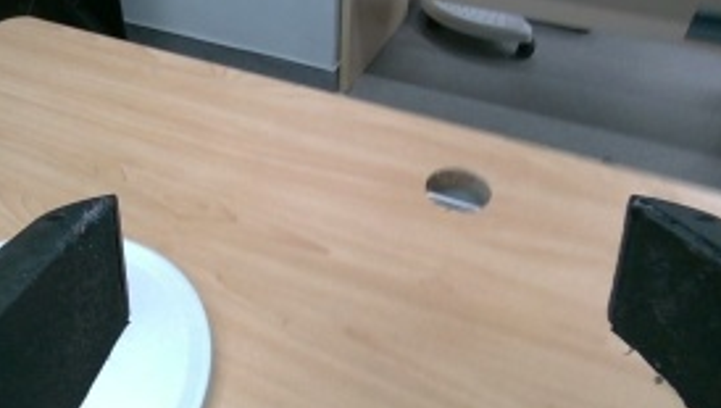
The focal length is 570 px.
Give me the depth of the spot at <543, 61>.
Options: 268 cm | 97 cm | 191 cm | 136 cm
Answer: 191 cm
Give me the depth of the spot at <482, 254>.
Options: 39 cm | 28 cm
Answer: 39 cm
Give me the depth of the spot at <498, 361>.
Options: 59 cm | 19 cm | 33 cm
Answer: 33 cm
